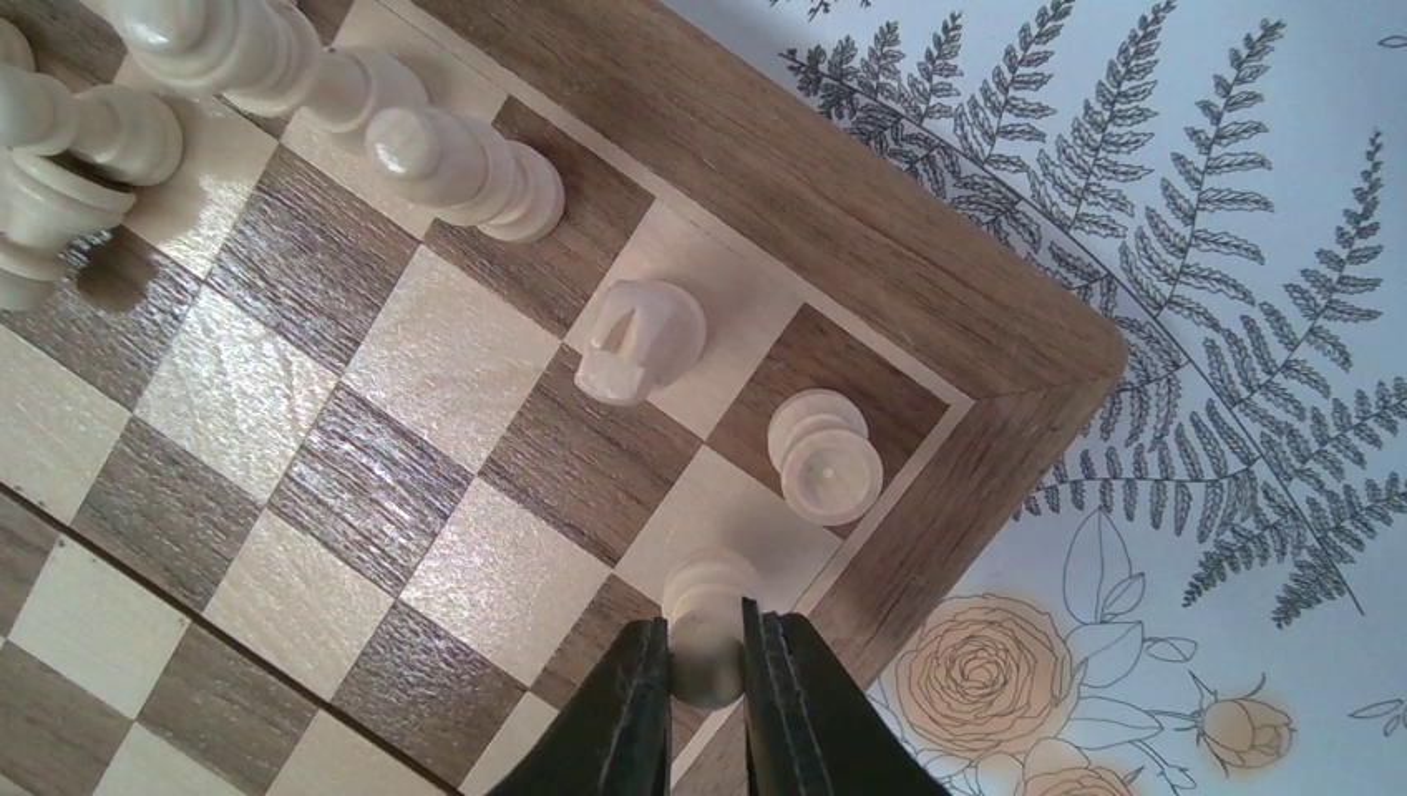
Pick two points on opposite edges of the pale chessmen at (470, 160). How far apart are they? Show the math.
Actual size ≈ 1.4 cm
Opposite edges: (441, 214), (490, 126)
Size in pixels = √((490 − 441)² + (214 − 126)²) = 101 px
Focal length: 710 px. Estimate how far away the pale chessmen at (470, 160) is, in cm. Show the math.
Depth = focal length × actual size / size in pixels = 710 × 1.4 / 101 = 9.8 cm
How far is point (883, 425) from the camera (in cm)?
12.4
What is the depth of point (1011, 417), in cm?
12.2
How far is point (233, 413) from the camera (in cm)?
13.3
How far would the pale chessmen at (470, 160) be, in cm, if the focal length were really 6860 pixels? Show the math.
Depth = focal length × actual size / size in pixels = 6860 × 1.4 / 101 = 95.1 cm
